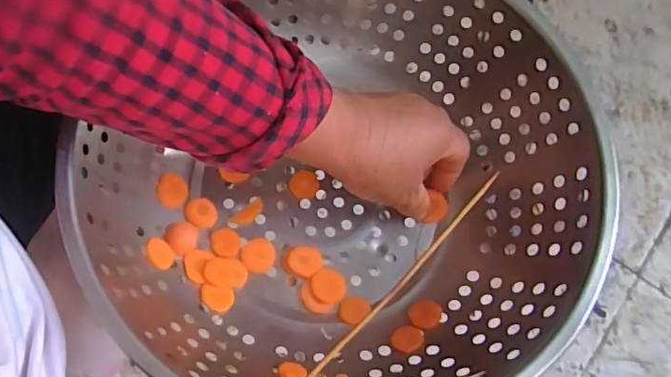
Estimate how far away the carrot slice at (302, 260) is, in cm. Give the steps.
Opposite edges: (281, 261), (323, 261)
Physical size ≈ 3.2 cm
Size in pixels = 323 - 281 = 42 px
Focal length ≈ 540 px
Distance from the camera = focal length * physical size / size in pixels = 540 * 3.2 / 42 = 41.1 cm
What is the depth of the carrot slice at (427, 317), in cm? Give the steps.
Opposite edges: (407, 315), (442, 315)
Physical size ≈ 2.5 cm
Size in pixels = 442 - 407 = 35 px
Distance from the camera = focal length * physical size / size in pixels = 540 * 2.5 / 35 = 38.6 cm
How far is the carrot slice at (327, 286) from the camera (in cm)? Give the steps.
Opposite edges: (327, 267), (327, 305)
Physical size ≈ 2.8 cm
Size in pixels = 305 - 267 = 38 px
Distance from the camera = focal length * physical size / size in pixels = 540 * 2.8 / 38 = 39.8 cm
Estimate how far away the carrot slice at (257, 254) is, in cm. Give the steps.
Opposite edges: (257, 237), (257, 274)
Physical size ≈ 2.8 cm
Size in pixels = 274 - 237 = 37 px
Distance from the camera = focal length * physical size / size in pixels = 540 * 2.8 / 37 = 40.9 cm
